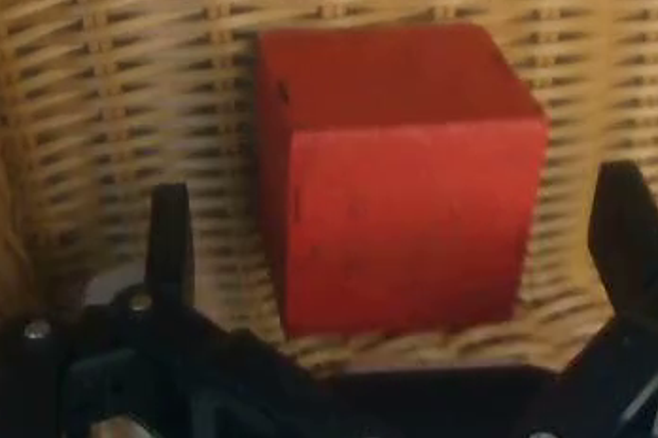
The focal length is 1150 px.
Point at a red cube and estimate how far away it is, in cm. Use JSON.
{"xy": [403, 138], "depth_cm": 21.6}
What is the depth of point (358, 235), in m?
0.23
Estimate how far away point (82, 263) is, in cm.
28.4
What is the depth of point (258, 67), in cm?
24.9
